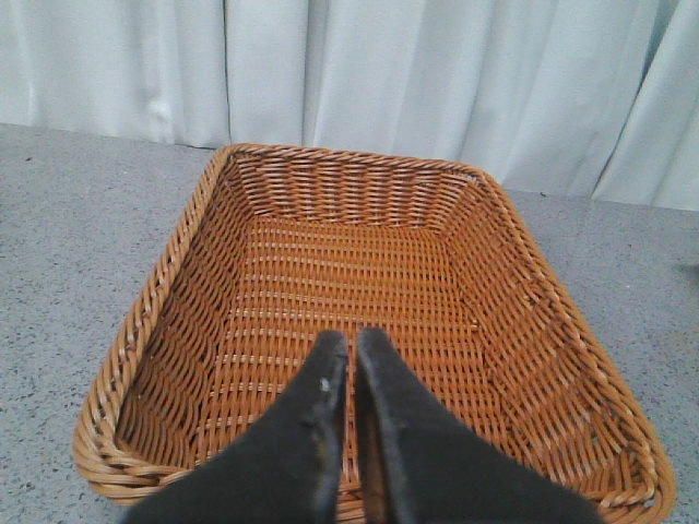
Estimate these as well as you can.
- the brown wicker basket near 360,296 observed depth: 0.391 metres
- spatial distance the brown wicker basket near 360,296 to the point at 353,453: 0.328 metres
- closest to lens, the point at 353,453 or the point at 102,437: the point at 353,453
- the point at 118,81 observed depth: 0.579 metres
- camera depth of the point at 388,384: 0.083 metres
